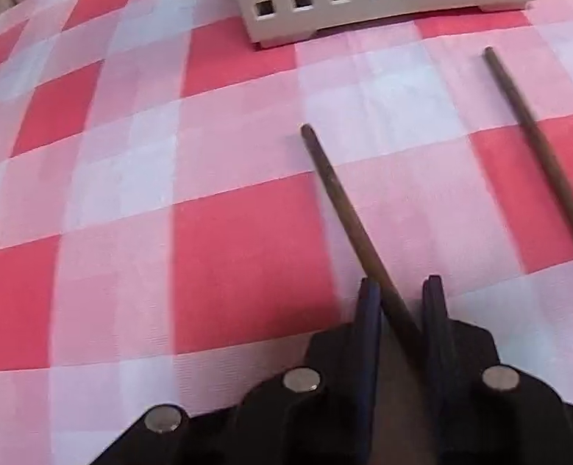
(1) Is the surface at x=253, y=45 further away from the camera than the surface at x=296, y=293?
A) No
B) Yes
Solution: B
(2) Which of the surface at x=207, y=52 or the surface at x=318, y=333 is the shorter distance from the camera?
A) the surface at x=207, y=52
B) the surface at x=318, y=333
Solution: B
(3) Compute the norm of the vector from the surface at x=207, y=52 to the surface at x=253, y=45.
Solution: 24 mm
